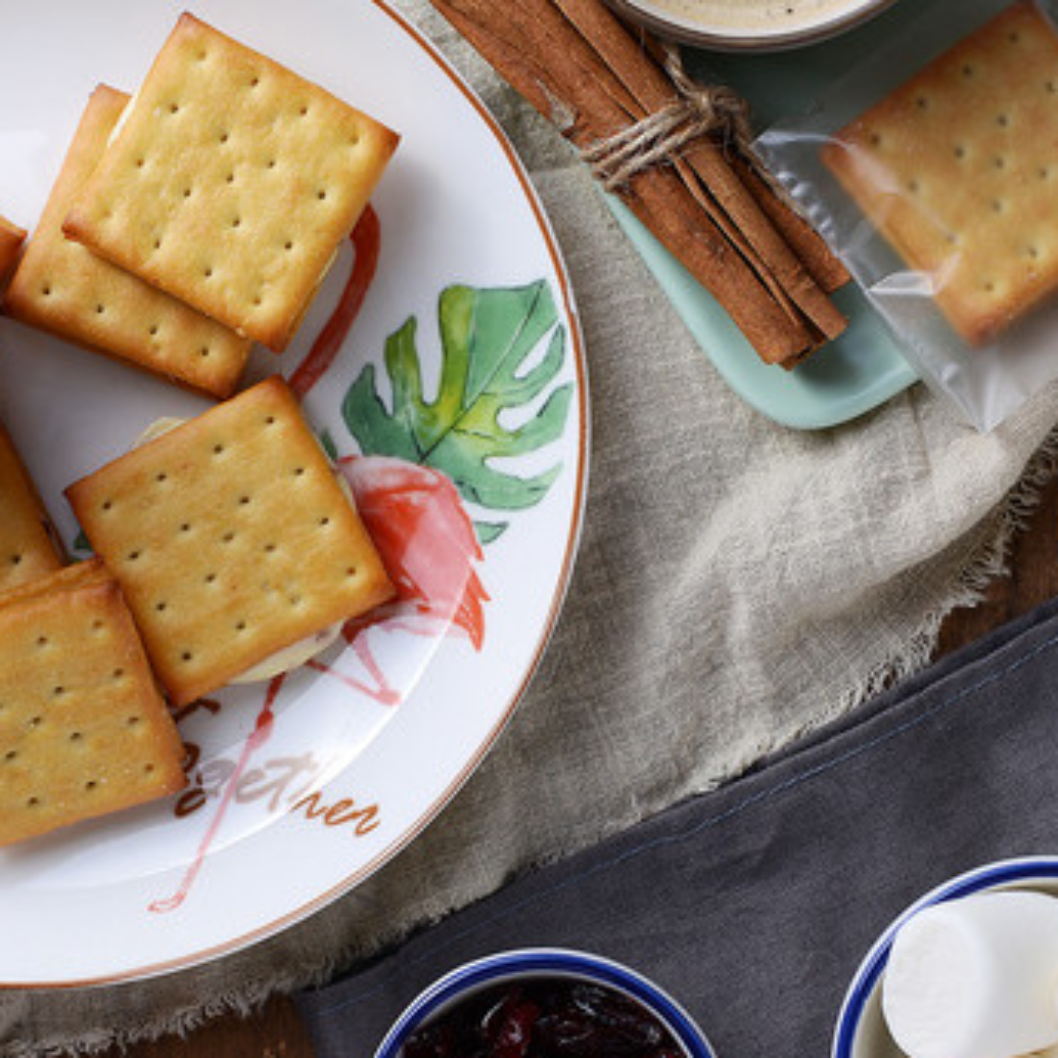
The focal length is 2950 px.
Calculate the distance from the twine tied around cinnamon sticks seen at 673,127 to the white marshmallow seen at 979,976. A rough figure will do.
17 cm
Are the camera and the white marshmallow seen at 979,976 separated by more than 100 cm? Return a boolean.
False
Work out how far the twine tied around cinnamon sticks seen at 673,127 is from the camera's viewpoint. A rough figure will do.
56 cm
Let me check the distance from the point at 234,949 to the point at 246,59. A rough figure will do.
17 cm
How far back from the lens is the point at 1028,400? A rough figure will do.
57 cm
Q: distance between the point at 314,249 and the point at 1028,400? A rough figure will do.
14 cm
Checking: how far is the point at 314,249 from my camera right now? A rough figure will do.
56 cm
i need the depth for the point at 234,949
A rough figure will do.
57 cm
